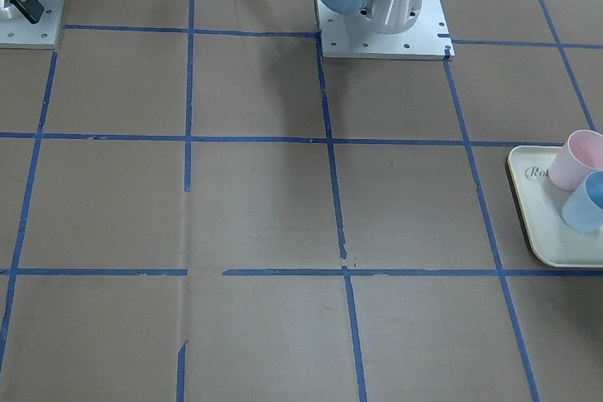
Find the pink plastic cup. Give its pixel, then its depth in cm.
(585, 152), 93.4 cm
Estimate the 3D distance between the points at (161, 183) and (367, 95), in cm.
40.6
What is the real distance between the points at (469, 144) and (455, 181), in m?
0.09
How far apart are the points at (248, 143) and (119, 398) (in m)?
0.45
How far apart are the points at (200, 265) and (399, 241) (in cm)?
31.1
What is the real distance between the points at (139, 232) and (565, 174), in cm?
68.0
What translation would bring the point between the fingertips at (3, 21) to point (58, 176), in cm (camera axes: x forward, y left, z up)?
34.4, 4.9, -15.1
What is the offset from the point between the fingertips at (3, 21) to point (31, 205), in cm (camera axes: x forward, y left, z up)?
31.7, 8.3, -19.6
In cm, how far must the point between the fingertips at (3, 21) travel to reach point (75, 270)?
39.2
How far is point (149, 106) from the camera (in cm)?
99.9
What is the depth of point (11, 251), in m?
0.85
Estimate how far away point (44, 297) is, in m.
0.83
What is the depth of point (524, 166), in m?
0.97
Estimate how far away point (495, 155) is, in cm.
98.5
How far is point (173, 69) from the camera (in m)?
1.04
